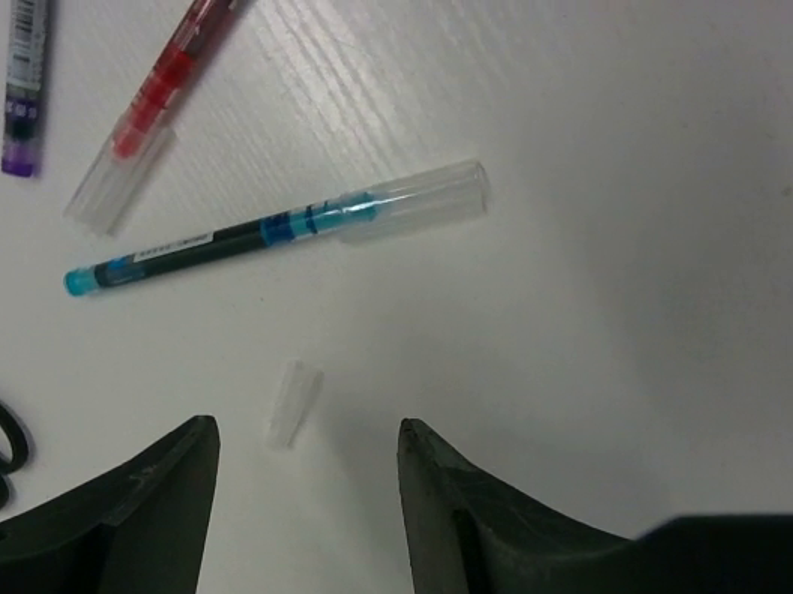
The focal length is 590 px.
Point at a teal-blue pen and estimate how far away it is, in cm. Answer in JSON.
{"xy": [449, 194], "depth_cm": 16.9}
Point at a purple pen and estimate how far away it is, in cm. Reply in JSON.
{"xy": [29, 134], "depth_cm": 18.9}
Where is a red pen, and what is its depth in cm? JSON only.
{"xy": [138, 138], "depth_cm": 18.1}
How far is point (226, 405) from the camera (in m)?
0.210
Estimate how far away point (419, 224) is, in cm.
17.4
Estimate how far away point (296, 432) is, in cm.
20.8
